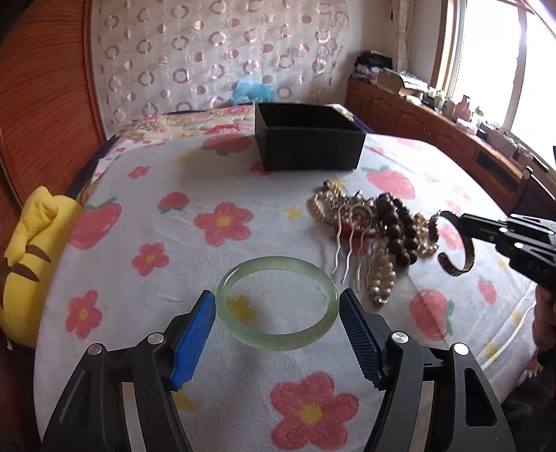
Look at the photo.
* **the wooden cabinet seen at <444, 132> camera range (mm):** 1083
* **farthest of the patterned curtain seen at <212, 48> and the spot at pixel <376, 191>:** patterned curtain seen at <212, 48>
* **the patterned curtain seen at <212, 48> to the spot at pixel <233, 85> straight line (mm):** 431
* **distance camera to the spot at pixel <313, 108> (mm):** 334
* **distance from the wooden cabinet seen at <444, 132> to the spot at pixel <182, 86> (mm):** 2095
